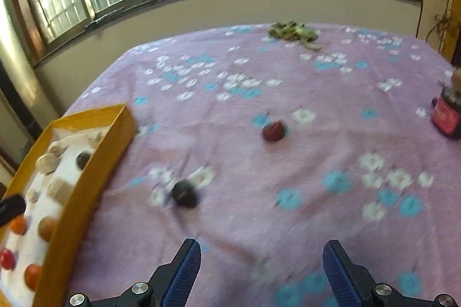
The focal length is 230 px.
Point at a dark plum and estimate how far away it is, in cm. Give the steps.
Position in the image: (184, 192)
Endpoints: (177, 181), (192, 208)
Size in pixels = sqrt((192 - 177)^2 + (208 - 181)^2) = 31 px
Physical size: about 2.8 cm
Distance = focal length * physical size / size in pixels = 230 * 2.8 / 31 = 20.8 cm
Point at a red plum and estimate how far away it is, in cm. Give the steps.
Position in the image: (273, 132)
Endpoints: (262, 138), (286, 126)
Size in pixels = sqrt((286 - 262)^2 + (138 - 126)^2) = 27 px
Physical size: about 2.8 cm
Distance = focal length * physical size / size in pixels = 230 * 2.8 / 27 = 23.9 cm
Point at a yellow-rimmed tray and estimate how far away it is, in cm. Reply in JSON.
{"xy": [74, 229], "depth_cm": 17.8}
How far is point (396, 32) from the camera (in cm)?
90.2
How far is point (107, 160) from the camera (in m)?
0.229
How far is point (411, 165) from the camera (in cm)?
20.6
